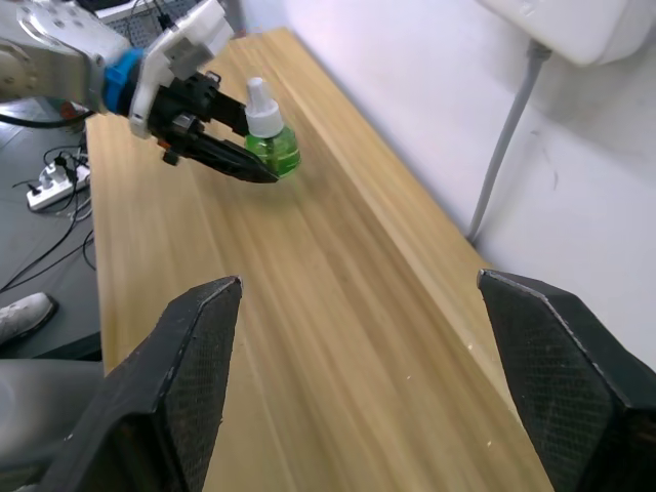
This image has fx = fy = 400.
Report the depth value at the surface at 631,214. (Unit: inches) A rough figure will do.

Around 8 inches.

between the surface at 131,224 and the surface at 578,58 which is further from camera

The more distant is the surface at 131,224.

Tell me how far into the scene the surface at 368,218 sits, measured from the camera. (Unit: inches) A rough figure will do.

14 inches.

